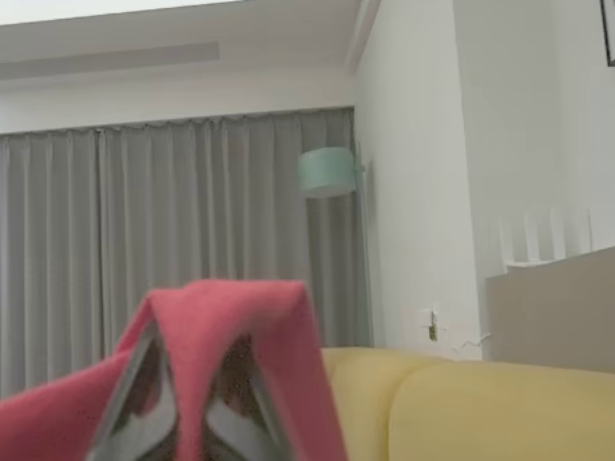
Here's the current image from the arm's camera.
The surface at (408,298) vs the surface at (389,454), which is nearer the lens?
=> the surface at (389,454)
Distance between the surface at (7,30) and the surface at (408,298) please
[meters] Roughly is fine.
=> 2.4 m
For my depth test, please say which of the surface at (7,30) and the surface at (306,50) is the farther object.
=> the surface at (306,50)
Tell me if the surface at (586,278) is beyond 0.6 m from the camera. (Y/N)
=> Y
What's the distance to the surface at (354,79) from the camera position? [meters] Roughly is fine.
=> 4.0 m
